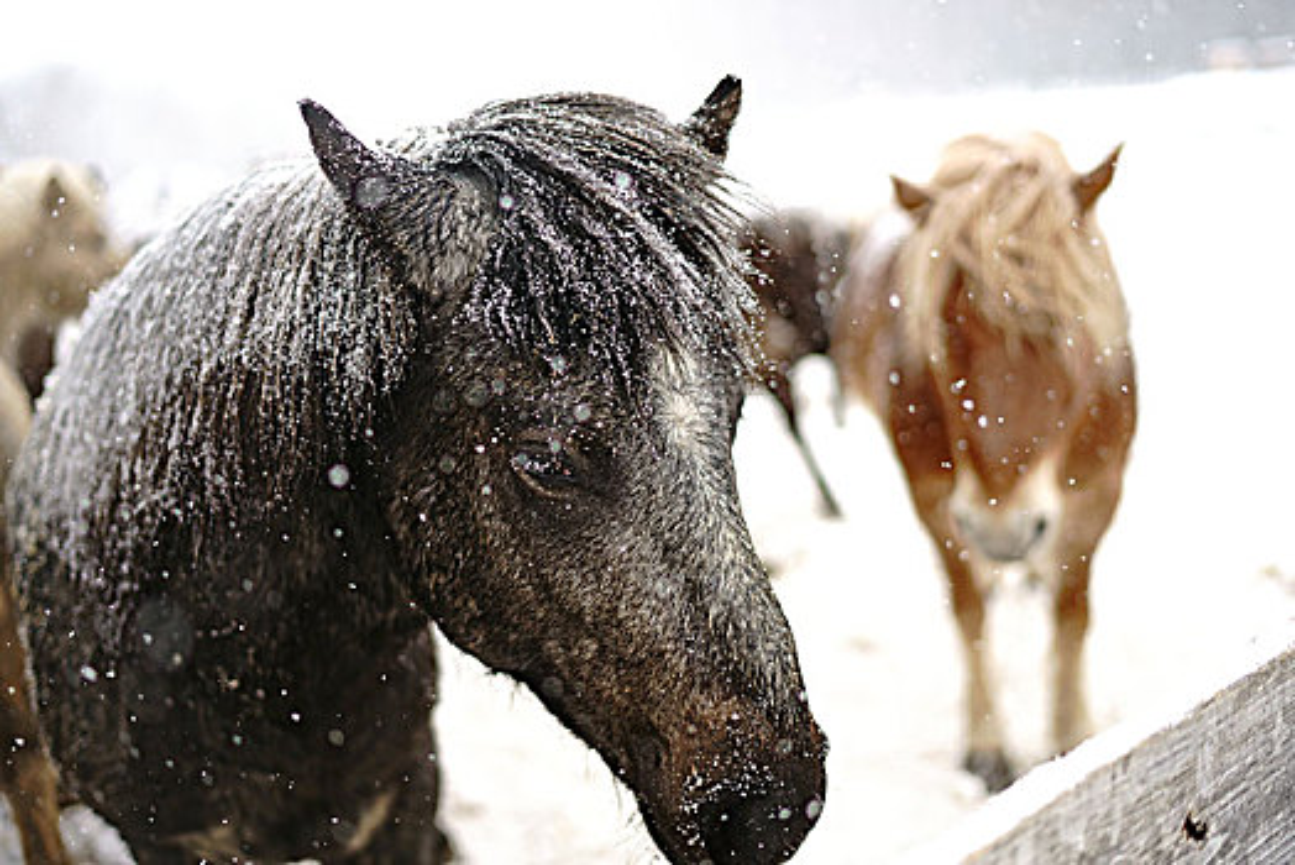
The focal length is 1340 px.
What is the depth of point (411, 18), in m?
2.196
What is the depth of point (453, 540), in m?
1.679
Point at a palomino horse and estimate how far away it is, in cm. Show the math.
Position in the image: (1002, 391)
Edge pixels: (977, 139), (1012, 777)
Apparent size = sqrt((1012 - 977)^2 + (777 - 139)^2) = 639 px
Actual size: about 135.0 cm
Distance = focal length * actual size / apparent size = 1340 * 135.0 / 639 = 283.1 cm
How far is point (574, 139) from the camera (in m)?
1.662
